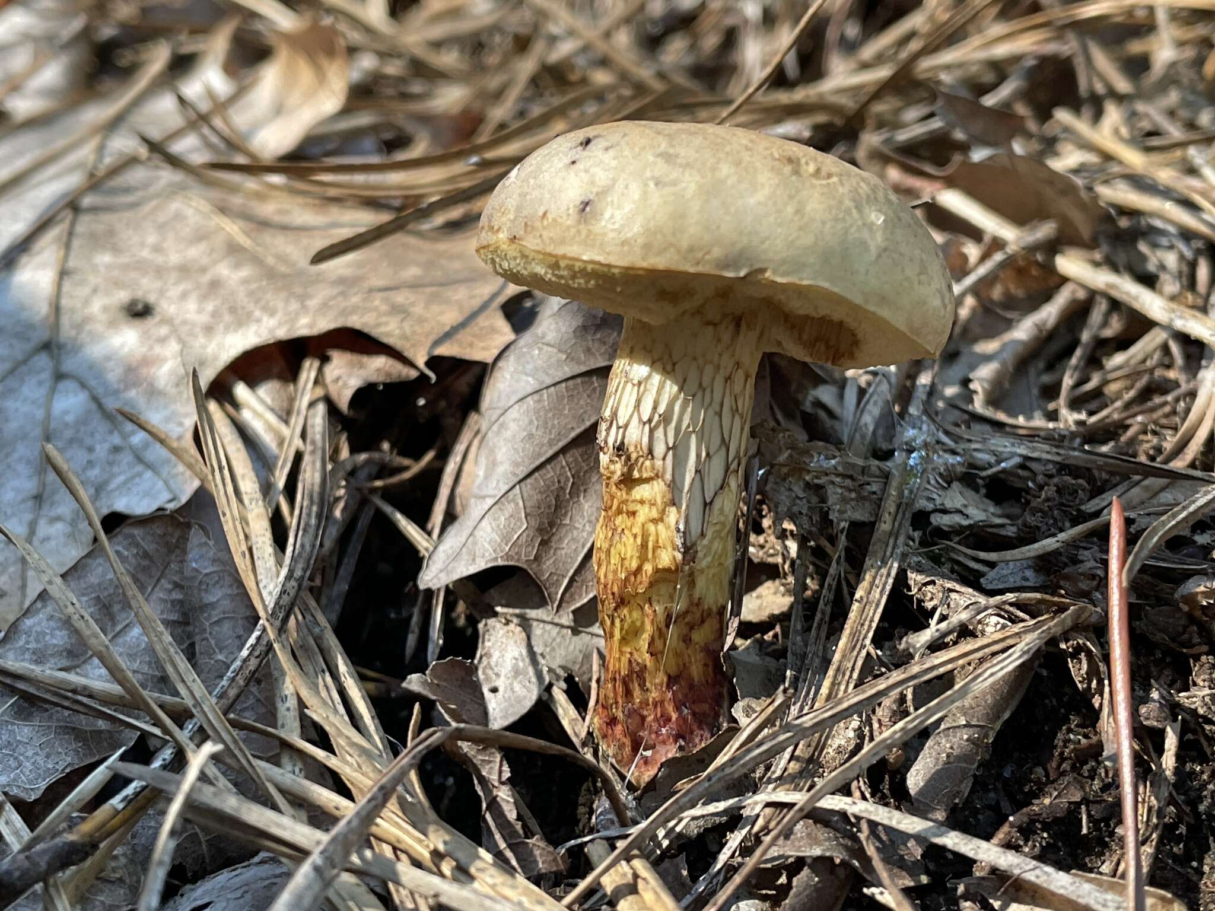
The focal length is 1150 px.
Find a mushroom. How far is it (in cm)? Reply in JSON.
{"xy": [695, 363], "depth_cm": 14.7}
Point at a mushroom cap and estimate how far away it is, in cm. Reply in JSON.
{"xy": [724, 237], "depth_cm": 12.2}
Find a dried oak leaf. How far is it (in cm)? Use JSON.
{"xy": [536, 458], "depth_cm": 17.3}
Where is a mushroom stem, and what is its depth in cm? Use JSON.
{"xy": [671, 531], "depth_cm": 15.0}
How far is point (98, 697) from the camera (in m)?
0.143
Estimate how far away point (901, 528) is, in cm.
16.5
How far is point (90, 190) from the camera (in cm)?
23.4
